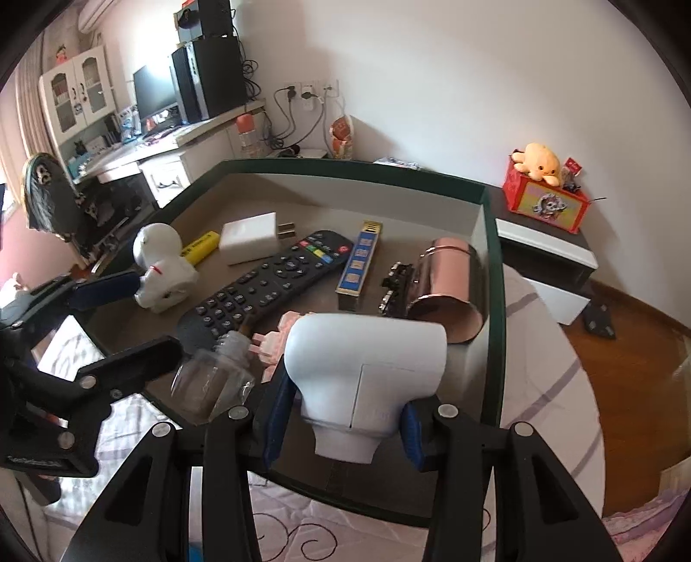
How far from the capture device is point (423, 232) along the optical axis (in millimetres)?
233

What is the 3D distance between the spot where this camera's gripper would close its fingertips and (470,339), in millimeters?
79

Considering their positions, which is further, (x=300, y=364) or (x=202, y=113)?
(x=202, y=113)

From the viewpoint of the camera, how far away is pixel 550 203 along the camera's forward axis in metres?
0.70

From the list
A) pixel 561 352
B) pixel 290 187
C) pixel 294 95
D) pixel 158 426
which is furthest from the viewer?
pixel 294 95

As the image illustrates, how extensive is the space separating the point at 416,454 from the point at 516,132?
3.820 ft

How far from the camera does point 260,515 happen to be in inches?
4.03

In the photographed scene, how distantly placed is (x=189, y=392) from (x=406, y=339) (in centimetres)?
11.9

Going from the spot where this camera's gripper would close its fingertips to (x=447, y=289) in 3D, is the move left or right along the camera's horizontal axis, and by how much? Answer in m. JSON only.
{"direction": "right", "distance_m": 0.057}

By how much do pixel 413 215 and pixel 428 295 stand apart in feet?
0.41

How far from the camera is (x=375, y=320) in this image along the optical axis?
0.09 metres

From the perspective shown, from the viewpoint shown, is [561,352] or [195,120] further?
[195,120]

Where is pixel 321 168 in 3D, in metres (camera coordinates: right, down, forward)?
(-0.019, -0.122, 0.235)

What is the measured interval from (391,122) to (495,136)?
43.0 centimetres

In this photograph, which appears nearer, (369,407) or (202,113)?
(369,407)

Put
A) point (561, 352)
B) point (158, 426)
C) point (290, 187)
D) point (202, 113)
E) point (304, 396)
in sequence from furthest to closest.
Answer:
point (202, 113) > point (290, 187) > point (561, 352) > point (304, 396) > point (158, 426)

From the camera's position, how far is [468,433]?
0.207ft

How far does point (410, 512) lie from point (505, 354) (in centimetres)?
9.1

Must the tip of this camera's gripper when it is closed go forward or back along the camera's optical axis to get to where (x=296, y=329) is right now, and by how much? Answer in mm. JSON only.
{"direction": "back", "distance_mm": 38}

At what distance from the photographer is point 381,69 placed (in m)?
0.74

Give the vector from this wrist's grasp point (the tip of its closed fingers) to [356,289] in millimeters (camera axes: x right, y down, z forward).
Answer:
(9, -41, 40)

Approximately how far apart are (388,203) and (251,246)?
130mm

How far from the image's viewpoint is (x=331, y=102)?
914 mm

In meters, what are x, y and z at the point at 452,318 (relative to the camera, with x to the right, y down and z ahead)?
(0.063, 0.013, 0.141)

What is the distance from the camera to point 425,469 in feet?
0.20

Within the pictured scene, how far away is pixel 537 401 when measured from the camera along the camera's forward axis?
0.414 feet

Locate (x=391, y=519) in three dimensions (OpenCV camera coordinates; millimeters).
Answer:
(17, 75, 65)
